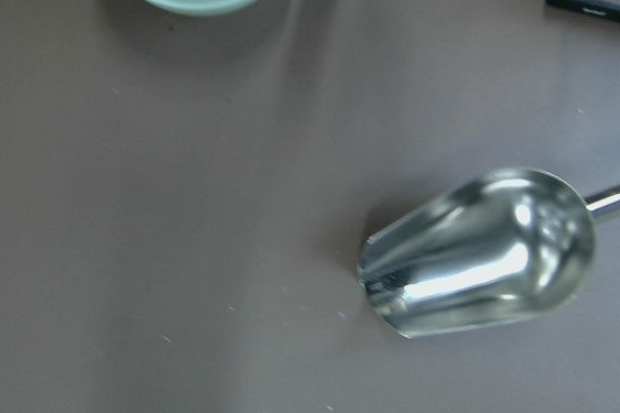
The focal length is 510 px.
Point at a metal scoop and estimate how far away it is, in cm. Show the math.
Pixel: (493, 252)
Edge pixels: (487, 174), (551, 308)
Size in pixels = √((551 − 487)² + (308 − 174)²) = 148 px
Real size ≈ 10.0 cm
Distance from the camera = focal length × real size / size in pixels = 510 × 10.0 / 148 = 34.5 cm
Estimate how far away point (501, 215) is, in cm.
33.1
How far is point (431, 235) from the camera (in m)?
0.34
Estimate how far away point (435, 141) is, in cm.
36.4
